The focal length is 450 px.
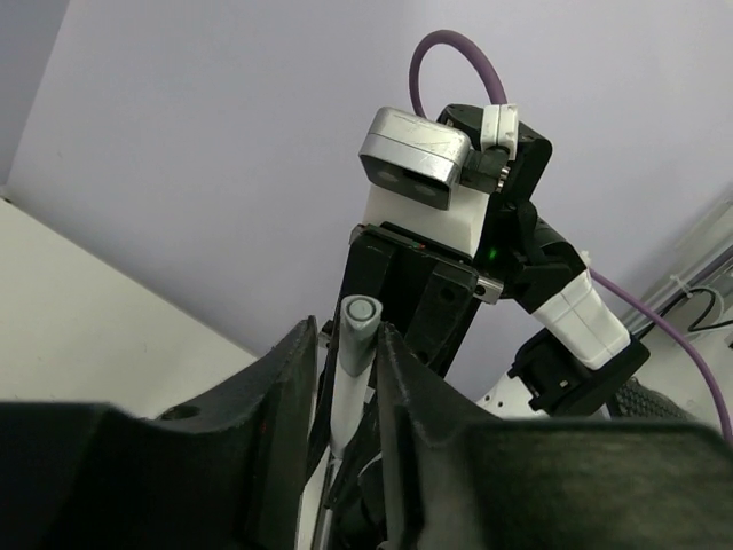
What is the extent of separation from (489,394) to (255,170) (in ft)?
1.638

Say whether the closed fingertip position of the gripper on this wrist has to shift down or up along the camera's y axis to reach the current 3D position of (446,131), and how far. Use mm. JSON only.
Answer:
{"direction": "up", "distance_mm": 77}

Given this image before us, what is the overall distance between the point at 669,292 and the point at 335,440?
741 mm

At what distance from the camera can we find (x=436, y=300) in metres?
0.209

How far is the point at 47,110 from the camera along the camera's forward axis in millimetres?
721

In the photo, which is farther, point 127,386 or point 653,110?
point 653,110

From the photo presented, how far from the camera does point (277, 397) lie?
0.281 feet

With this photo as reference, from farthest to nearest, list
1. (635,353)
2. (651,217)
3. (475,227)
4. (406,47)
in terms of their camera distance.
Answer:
(651,217)
(406,47)
(635,353)
(475,227)

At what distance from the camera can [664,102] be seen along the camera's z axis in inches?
26.03

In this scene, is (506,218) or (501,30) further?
(501,30)

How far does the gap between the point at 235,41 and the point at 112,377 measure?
1.688 ft

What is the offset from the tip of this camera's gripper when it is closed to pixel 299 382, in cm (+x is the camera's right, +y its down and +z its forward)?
(-1.0, 0.8, -4.0)

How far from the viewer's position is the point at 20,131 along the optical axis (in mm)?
730

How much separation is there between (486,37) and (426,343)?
589mm

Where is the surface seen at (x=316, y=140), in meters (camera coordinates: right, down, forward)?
(-0.077, -0.219, 0.714)

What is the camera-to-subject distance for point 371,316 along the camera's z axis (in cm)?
13.7

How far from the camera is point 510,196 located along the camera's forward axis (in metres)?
0.294

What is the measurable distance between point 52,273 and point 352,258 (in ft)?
2.163

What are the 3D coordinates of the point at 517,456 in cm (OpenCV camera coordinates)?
(1.1, 1.3, 3.2)

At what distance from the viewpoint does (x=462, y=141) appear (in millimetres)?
182

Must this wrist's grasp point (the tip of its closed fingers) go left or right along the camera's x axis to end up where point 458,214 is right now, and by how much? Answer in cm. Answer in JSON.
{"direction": "right", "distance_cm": 5.1}

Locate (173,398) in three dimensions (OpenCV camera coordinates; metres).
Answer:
(-0.275, 0.173, 0.641)

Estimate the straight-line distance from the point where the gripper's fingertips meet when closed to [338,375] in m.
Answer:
0.027

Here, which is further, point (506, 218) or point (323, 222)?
point (323, 222)

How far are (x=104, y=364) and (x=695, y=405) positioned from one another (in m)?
1.077

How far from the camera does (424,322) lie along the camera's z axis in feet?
0.702

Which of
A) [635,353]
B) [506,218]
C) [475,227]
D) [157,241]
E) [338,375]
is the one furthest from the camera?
[157,241]
